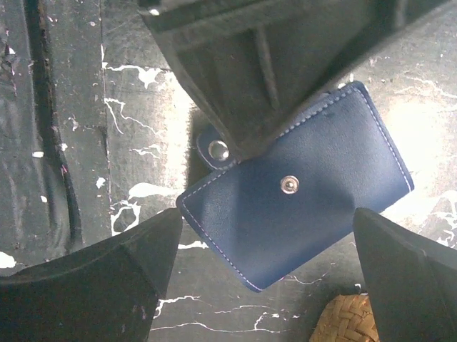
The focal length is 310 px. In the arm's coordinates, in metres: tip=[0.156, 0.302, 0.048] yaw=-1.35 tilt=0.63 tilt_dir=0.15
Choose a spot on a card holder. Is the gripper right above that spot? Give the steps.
Card holder: at (273, 203)
Spot straight below the gripper: (254, 208)
Offset right in the picture ≈ 0.010 m
Offset up in the picture ≈ 0.003 m
Picture right, in the arm's axes = (cos(yaw), sin(yaw)) = (cos(-1.35), sin(-1.35)) = (0.219, -0.976)
Picture up, in the arm's axes = (-sin(yaw), cos(yaw)) = (0.976, 0.219)
Move = offset right × picture right + offset up × picture up = 0.010 × (0.219, -0.976) + 0.003 × (0.976, 0.219) = (0.005, -0.009) m
Goal = tip + move = (0.156, 0.302) + (0.005, -0.009) = (0.161, 0.293) m
Distance to move = √(0.005² + (-0.009)²) = 0.010 m
Lined up (within 0.02 m)? 0.010 < 0.02, so yes
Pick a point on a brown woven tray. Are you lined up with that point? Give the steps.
Brown woven tray: at (347, 323)
Spot straight below the gripper: (254, 208)
Offset right in the picture ≈ 0.052 m
Offset up in the picture ≈ -0.072 m
Picture right, in the arm's axes = (cos(yaw), sin(yaw)) = (cos(-1.35), sin(-1.35)) = (0.219, -0.976)
Picture up, in the arm's axes = (-sin(yaw), cos(yaw)) = (0.976, 0.219)
Move = offset right × picture right + offset up × picture up = 0.052 × (0.219, -0.976) + (-0.072) × (0.976, 0.219) = (-0.059, -0.067) m
Goal = tip + move = (0.156, 0.302) + (-0.059, -0.067) = (0.097, 0.235) m
Distance to move = √((-0.059)² + (-0.067)²) = 0.089 m
Lined up (within 0.02 m)? 0.089 ≥ 0.02, so no
